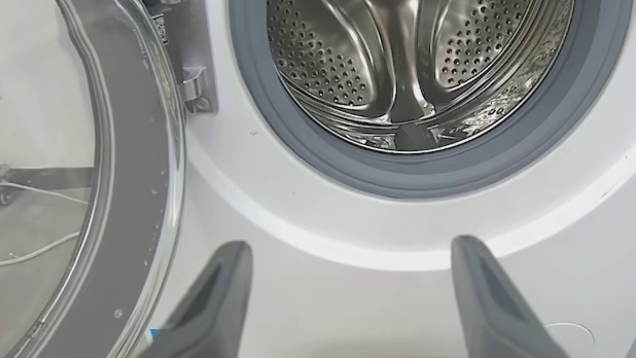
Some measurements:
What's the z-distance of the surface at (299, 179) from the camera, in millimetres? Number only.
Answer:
507
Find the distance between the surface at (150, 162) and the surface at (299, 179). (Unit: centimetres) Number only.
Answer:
20.3
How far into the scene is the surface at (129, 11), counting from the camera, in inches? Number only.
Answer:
9.5
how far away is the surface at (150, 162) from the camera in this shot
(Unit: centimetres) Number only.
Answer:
32.2
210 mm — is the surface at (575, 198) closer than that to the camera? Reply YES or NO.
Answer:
NO
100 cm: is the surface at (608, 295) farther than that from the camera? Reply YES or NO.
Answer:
NO
